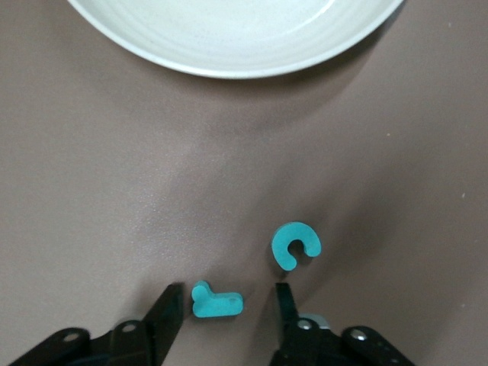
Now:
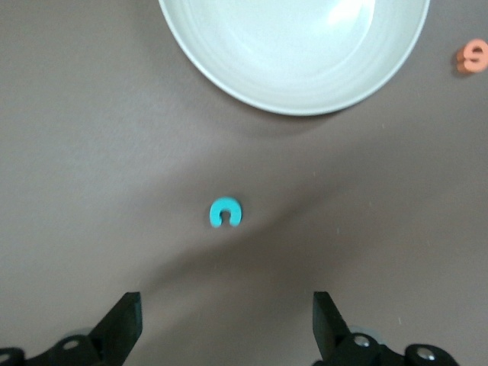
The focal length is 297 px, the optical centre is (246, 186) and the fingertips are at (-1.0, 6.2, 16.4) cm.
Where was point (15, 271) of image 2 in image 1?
out of view
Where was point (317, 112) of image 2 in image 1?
[354, 42]
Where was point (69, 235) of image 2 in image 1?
out of view
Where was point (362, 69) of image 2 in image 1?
out of view
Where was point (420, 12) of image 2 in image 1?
out of view
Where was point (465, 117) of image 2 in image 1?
out of view
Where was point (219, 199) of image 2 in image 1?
[278, 231]
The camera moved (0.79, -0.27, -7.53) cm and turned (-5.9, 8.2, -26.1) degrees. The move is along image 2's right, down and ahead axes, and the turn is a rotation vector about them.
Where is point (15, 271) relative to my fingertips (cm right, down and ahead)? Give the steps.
In image 1: out of view, so can't triangulate
Estimated depth ~ 21.8 cm
Right of the camera ~ -17.2 cm
Down from the camera ~ 6.4 cm
Offset = (right, down, depth) - fingertips = (-17.2, 6.4, 21.8) - (-1.0, 6.2, 16.4) = (-16.2, 0.2, 5.4) cm
Between the fingers? no
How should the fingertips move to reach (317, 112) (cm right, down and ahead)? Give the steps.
In image 1: (354, 42)
Lens distortion: small
With the camera's turn undone = (354, 42) rotated by (5.9, -8.2, 26.1) degrees = (371, 66)
Parallax in x = 371 - 317 = 54 px
Pixels from centre = 371 - 246 = 125 px
Depth = (focal length * move right - pixels from centre * move ahead) / parallax = (297 * 0.79 - 125 * (-7.53)) / 54 = (234.63 - (-941.25)) / 54 = 1175.88 / 54 = 21.8 cm
Right of the camera = (x - centre x) * depth / focal length = (317 - 246) * 21.8 / 297 = 5.2 cm
Down from the camera = (y - centre y) * depth / focal length = (112 - 186) * 21.8 / 297 = -5.4 cm
Offset = (right, down, depth) - fingertips = (5.2, -5.4, 21.8) - (-1.0, 6.2, 16.4) = (6.2, -11.6, 5.4) cm
Between the fingers? no
